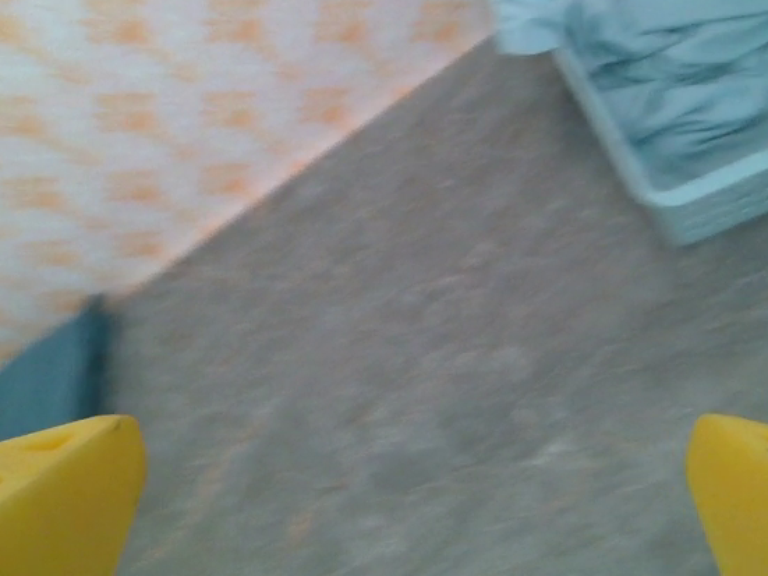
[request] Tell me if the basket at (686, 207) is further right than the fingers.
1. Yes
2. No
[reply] 1. Yes
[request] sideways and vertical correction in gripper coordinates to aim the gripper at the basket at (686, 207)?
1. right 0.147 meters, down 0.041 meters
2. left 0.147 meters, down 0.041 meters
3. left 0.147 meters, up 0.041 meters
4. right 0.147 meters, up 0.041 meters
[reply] 1. right 0.147 meters, down 0.041 meters
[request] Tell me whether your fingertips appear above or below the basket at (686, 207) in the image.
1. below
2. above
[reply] 1. below
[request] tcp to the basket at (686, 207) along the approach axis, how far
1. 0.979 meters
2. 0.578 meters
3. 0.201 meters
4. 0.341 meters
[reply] 3. 0.201 meters
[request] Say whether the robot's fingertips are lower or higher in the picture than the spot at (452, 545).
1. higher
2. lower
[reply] 1. higher
